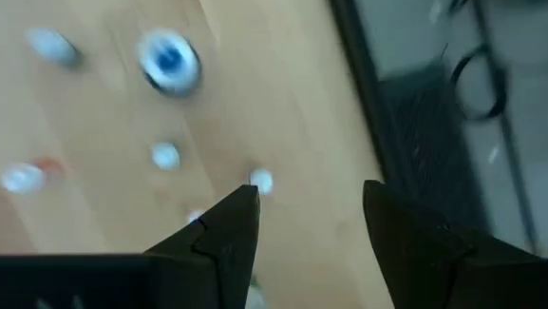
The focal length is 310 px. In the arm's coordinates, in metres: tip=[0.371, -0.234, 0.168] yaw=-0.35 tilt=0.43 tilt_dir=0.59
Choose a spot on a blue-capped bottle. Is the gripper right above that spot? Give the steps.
Blue-capped bottle: at (169, 61)
Where the gripper would land: (241, 155)
Error right in the picture ≈ -0.056 m
Error up in the picture ≈ 0.065 m
Picture right, in the arm's axes = (cos(yaw), sin(yaw)) = (cos(-0.35), sin(-0.35)) = (0.939, -0.343)
Picture up, in the arm's axes = (-sin(yaw), cos(yaw)) = (0.343, 0.939)
Move = error right × picture right + error up × picture up = -0.056 × (0.939, -0.343) + 0.065 × (0.343, 0.939) = (-0.030, 0.080) m
Goal = tip + move = (0.371, -0.234) + (-0.030, 0.080) = (0.341, -0.154) m
Distance to move = √((-0.030)² + 0.080²) = 0.085 m
Lined up (within 0.02 m)? 0.085 ≥ 0.02, so no
